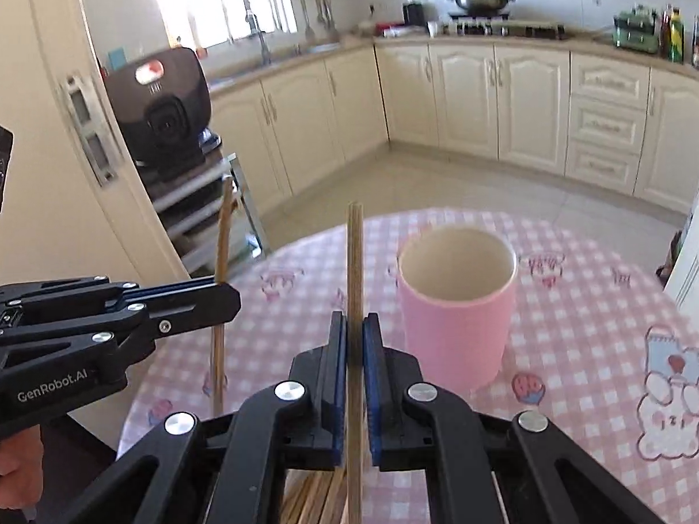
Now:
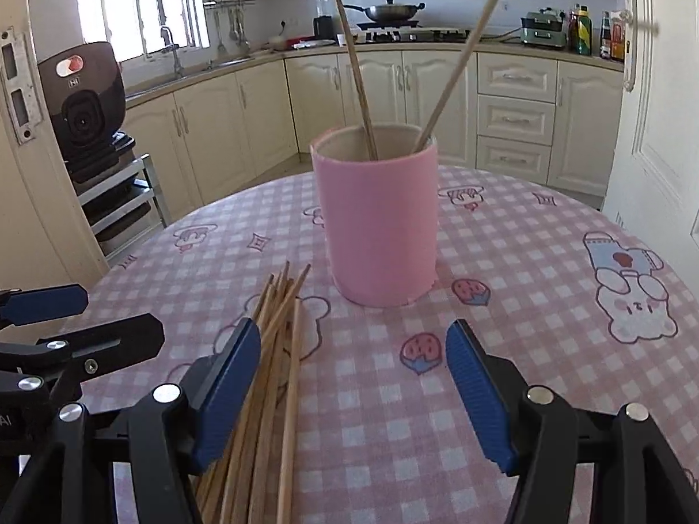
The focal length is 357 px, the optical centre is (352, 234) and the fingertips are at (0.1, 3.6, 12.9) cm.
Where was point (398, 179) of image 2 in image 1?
[476, 311]
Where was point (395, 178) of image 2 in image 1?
[473, 311]
